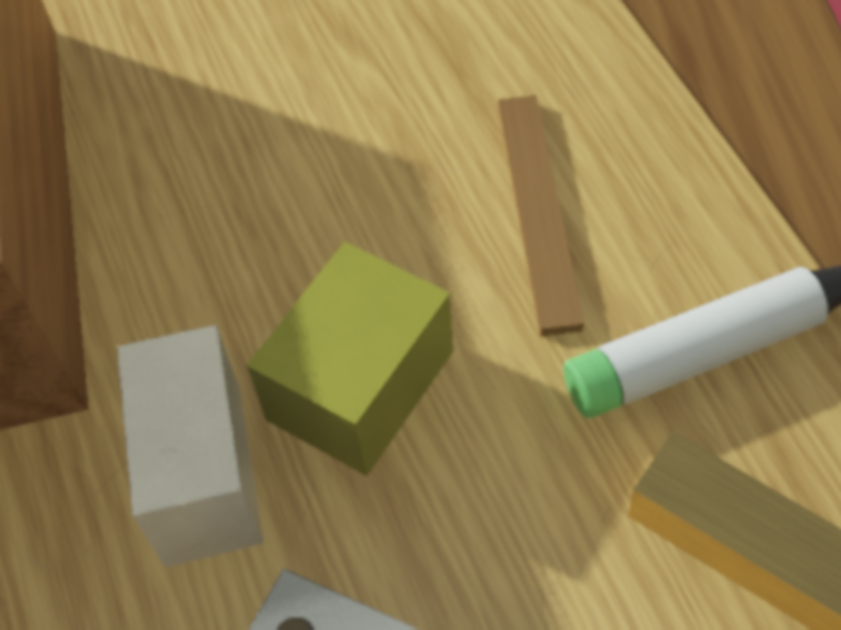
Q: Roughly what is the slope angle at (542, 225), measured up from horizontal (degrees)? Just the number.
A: 0
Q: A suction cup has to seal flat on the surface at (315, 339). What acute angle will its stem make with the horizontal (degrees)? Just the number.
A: 90
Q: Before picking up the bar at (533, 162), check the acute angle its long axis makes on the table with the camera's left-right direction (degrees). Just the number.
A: 84
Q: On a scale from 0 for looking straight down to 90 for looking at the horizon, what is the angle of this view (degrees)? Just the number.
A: 32
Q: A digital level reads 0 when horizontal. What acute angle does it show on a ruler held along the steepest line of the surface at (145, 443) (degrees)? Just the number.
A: 0
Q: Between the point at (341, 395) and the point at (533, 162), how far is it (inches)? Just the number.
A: 4.4
